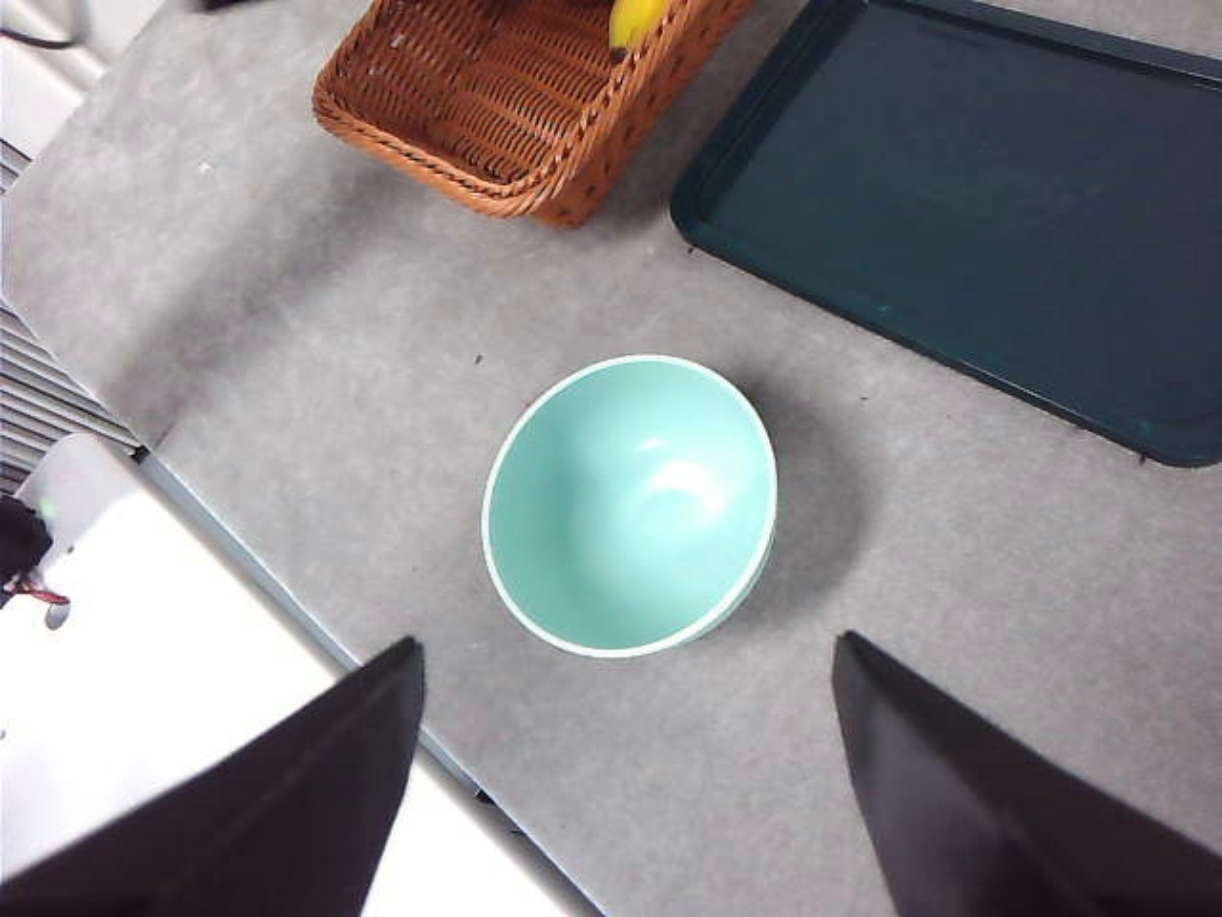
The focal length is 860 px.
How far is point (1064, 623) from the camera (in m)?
0.304
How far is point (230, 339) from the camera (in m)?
0.517
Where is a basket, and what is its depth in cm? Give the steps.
Pixel: (499, 100)
Edge pixels: (316, 112), (661, 112)
Size in the image = 661 - 316 = 345 px
Real size ~ 18.6 cm
Depth = focal length * real size / size in the image = 860 * 18.6 / 345 = 46.4 cm
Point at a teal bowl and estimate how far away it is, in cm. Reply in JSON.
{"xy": [631, 497], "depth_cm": 37.9}
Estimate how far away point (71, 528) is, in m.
0.508
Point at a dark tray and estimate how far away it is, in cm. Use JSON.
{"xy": [978, 180], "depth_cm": 37.2}
